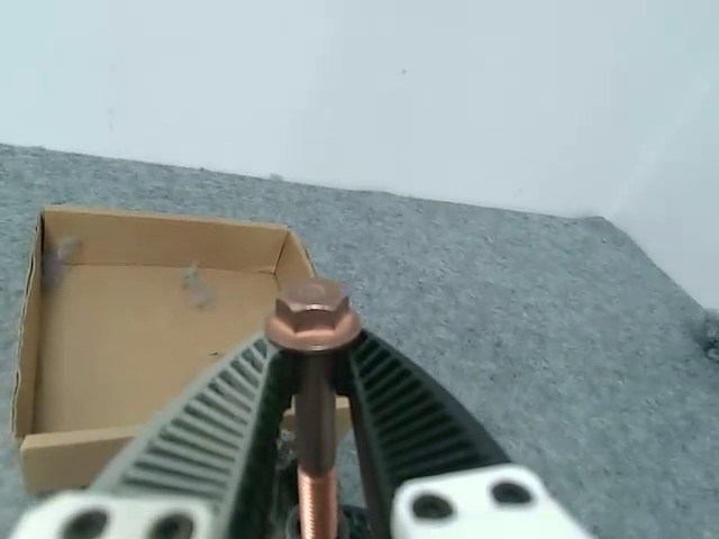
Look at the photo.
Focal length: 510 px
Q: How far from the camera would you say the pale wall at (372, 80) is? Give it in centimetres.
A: It's 42.7 centimetres away.
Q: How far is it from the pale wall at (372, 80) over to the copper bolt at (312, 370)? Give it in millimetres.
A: Just about 364 millimetres.
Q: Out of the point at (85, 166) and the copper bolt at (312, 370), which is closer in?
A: That's the copper bolt at (312, 370).
